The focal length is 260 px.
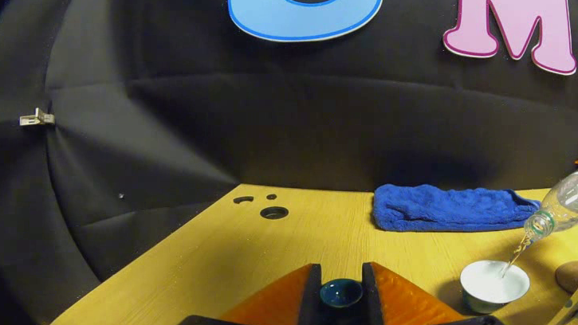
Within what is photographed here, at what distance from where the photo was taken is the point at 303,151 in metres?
0.54

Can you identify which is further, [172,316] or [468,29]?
[468,29]

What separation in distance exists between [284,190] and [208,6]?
49.3 centimetres

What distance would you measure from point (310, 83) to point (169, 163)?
0.41m

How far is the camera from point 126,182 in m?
0.58

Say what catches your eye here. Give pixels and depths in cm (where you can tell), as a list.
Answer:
- wooden table (208, 264): 33.0 cm
- white teacup (494, 283)
- coaster (573, 274)
- dark teal teacup lid (341, 293)
- folded blue towel (451, 208): 41.2 cm
- bottle (563, 204)

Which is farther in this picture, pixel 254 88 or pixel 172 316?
pixel 254 88

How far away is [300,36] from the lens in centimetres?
38.9

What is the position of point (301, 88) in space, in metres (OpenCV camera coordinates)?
(0.020, -0.155, 0.454)

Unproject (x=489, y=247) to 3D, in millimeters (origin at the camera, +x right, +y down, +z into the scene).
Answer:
(306, 162, 289)

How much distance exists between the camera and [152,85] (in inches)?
19.36

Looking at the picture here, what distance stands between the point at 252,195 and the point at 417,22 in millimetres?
538

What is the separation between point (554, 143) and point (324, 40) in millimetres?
581

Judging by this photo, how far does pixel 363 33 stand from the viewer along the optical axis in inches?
14.74

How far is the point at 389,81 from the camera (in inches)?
16.08

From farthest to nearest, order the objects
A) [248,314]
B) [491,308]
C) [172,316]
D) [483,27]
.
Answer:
[483,27], [172,316], [491,308], [248,314]

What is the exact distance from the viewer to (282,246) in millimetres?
381

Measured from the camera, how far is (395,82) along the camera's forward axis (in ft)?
1.33
